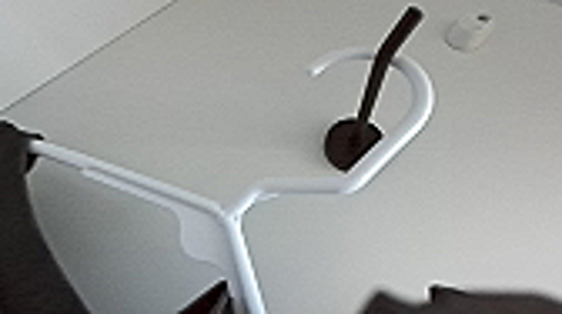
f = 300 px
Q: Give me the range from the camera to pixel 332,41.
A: About 13 inches.
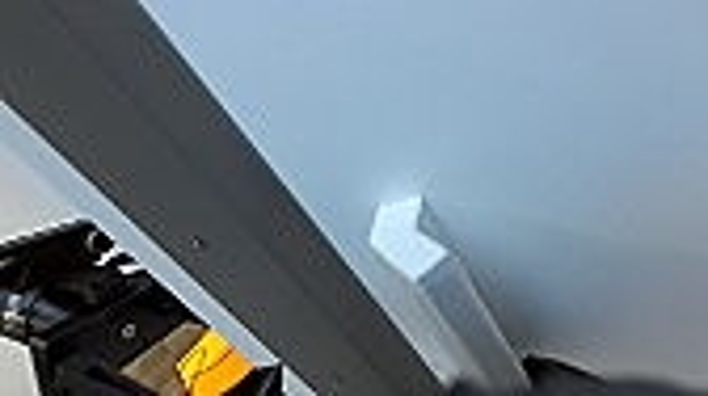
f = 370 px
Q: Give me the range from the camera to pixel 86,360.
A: About 8 inches.
